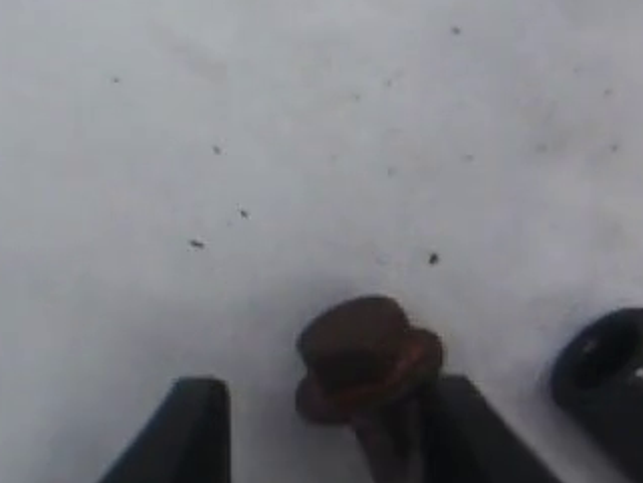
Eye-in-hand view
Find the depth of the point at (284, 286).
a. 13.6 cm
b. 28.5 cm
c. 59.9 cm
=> a.
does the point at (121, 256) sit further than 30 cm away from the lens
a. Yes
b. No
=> b.
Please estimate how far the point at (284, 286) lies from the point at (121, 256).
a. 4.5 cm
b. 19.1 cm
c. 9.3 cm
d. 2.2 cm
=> d.
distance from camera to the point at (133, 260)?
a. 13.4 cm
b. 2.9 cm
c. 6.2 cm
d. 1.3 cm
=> a.
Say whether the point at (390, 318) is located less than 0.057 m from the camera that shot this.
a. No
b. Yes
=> a.
